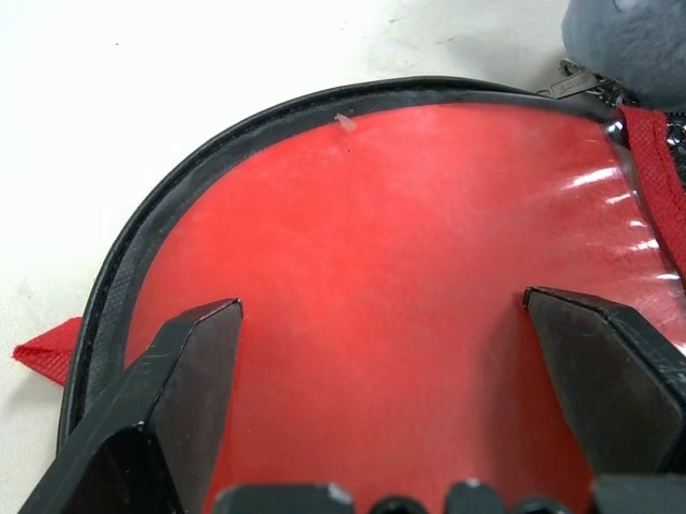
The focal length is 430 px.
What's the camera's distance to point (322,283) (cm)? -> Approximately 11.0cm.
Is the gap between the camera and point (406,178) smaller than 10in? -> yes
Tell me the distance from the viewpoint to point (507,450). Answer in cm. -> Point (507,450) sits about 9.3cm away.
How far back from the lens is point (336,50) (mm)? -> The depth is 181mm.
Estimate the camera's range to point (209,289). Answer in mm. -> It's roughly 110mm from the lens.
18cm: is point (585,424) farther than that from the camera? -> no
